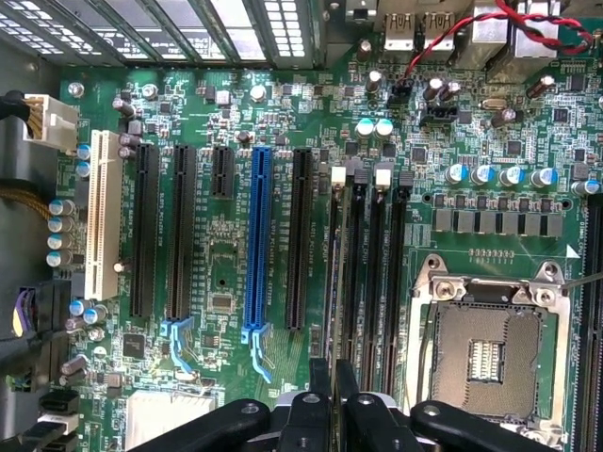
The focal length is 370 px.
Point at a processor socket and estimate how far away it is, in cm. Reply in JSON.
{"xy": [480, 352], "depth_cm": 18.4}
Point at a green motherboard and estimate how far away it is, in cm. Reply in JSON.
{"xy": [225, 282], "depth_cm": 19.6}
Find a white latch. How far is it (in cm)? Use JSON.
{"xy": [339, 174], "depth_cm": 17.2}
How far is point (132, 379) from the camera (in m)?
0.201
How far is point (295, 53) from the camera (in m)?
0.175
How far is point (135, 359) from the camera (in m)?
0.201
